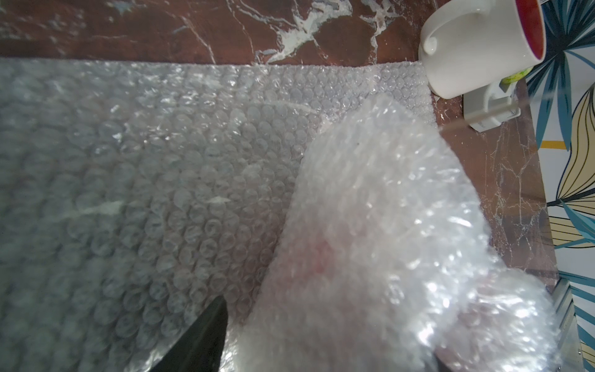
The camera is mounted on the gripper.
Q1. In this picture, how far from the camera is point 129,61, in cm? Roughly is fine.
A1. 11

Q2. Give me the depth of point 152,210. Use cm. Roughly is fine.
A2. 11

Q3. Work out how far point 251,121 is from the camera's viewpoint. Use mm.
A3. 138

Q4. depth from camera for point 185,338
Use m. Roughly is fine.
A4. 0.07

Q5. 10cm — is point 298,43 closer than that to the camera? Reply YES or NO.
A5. NO

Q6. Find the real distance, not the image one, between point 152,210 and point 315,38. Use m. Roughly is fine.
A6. 0.17

